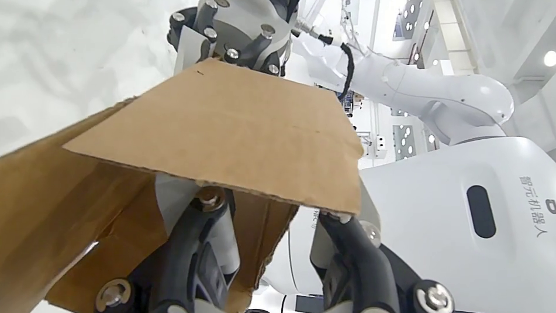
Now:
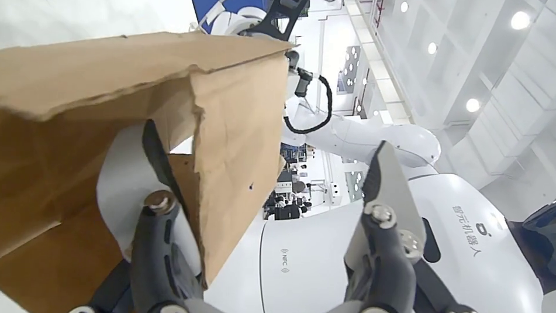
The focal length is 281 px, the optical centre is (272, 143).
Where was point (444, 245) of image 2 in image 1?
[501, 220]
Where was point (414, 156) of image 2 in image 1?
[479, 113]
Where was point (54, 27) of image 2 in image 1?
out of view
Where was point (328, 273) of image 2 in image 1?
hidden
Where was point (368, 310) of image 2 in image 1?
on the gripper
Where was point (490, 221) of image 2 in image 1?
out of view
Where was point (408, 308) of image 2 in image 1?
on the gripper
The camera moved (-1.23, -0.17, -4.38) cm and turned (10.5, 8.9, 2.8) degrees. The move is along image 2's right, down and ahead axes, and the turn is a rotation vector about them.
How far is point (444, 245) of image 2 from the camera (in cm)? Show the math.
Same point in image 1: (501, 220)
Lens distortion: too large to triangulate
Estimated depth ≈ 39.4 cm
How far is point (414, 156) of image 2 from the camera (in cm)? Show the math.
Same point in image 1: (479, 113)
Lens distortion: too large to triangulate
Estimated depth ≈ 57.0 cm
